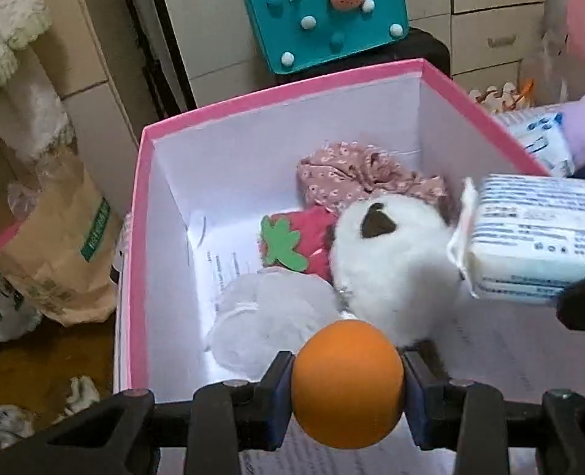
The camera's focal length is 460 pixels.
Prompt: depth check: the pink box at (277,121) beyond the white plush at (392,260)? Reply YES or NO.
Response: YES

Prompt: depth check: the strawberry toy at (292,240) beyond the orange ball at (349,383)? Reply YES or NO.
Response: YES

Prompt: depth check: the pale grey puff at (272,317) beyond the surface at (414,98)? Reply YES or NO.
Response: NO

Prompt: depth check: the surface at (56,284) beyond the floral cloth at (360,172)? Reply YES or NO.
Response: YES

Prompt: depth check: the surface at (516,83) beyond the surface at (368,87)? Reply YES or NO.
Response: YES

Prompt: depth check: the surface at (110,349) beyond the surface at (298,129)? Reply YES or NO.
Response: YES

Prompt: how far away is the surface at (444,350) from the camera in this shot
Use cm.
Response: 24.9

